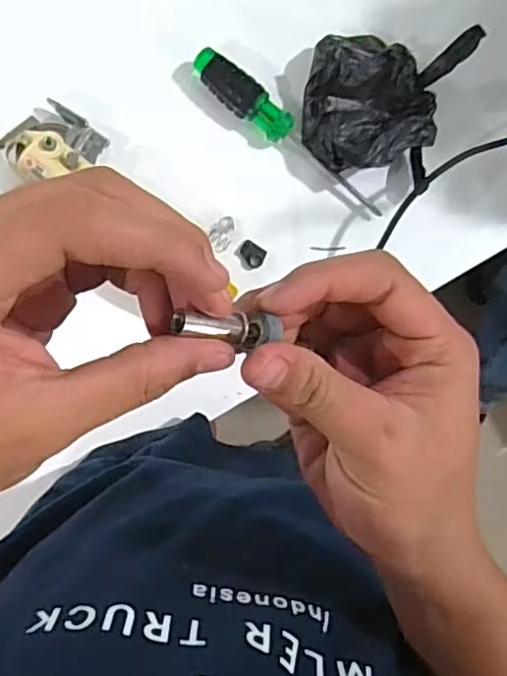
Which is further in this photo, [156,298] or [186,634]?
[186,634]

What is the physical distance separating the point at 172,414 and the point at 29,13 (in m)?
0.40

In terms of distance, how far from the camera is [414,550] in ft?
0.81

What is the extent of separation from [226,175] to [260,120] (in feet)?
0.19

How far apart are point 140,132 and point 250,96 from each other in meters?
0.11

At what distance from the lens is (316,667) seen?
0.28 metres

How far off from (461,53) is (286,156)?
0.597 ft

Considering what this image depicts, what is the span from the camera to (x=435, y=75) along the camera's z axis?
582 millimetres

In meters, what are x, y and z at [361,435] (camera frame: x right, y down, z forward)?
(0.039, 0.035, 0.227)

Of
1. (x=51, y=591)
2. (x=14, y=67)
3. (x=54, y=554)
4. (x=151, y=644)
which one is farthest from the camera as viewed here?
(x=14, y=67)

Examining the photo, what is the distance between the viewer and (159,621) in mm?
271

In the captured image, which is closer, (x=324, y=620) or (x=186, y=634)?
(x=186, y=634)

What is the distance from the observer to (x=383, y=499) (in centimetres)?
23.5

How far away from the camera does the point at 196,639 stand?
0.27m

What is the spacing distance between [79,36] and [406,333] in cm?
49.1

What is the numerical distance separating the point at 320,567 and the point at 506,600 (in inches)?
3.57

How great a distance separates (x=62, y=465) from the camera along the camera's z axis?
21.62 inches

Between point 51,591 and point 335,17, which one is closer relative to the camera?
point 51,591

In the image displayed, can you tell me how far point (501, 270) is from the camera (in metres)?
0.98

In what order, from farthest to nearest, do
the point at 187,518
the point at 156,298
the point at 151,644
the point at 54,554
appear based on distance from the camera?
1. the point at 187,518
2. the point at 54,554
3. the point at 151,644
4. the point at 156,298

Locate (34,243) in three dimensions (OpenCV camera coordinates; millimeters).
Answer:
(-60, -26, 165)

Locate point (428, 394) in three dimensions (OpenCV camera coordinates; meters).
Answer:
(0.067, 0.021, 0.240)

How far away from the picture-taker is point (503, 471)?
1.54 m
